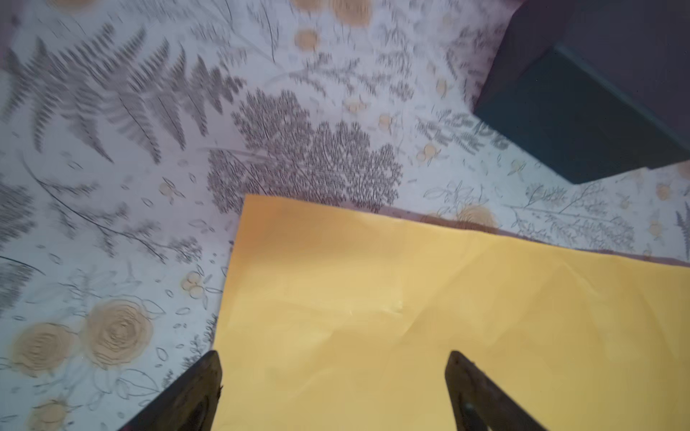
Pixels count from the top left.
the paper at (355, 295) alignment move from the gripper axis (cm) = right 1.5, down 4.0
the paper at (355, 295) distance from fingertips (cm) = 8.9
